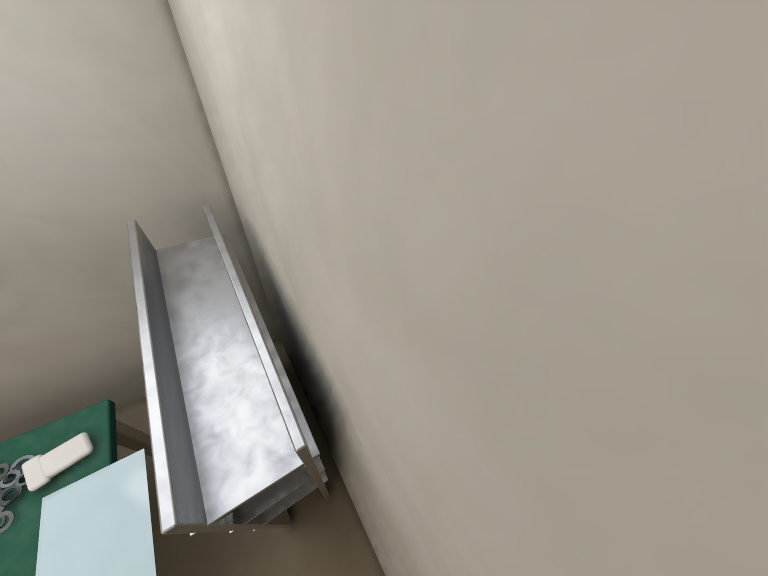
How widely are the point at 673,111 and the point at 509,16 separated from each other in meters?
0.054

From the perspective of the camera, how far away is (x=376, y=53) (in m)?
0.136

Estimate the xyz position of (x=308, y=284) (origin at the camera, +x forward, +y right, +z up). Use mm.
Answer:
(476, -131, 6)

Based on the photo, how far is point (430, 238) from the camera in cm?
15.0

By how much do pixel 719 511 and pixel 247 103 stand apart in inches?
21.45

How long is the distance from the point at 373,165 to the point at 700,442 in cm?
18.2

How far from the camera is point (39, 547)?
31.90 inches

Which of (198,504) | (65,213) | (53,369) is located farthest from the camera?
(53,369)

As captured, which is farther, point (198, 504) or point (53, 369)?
point (53, 369)

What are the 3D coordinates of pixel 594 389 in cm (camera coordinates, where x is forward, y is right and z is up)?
(10.1, 7.7, -3.7)

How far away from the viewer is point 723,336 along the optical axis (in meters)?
0.067

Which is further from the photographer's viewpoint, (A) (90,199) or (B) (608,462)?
(A) (90,199)

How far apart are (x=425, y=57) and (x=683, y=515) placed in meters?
0.189

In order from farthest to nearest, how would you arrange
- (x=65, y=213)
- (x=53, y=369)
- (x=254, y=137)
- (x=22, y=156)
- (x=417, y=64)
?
1. (x=53, y=369)
2. (x=65, y=213)
3. (x=22, y=156)
4. (x=254, y=137)
5. (x=417, y=64)

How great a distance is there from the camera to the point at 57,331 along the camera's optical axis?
1203 millimetres

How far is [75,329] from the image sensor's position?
1.239m

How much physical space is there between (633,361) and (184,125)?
1309 mm

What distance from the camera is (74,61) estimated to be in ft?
2.444

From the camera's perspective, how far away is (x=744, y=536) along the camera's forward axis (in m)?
0.078

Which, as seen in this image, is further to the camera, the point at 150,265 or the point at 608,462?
the point at 150,265

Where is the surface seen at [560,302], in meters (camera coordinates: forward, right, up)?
(0.100, 0.064, -0.005)

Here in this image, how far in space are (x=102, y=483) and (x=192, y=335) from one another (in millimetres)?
654

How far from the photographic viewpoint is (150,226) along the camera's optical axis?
1117 mm
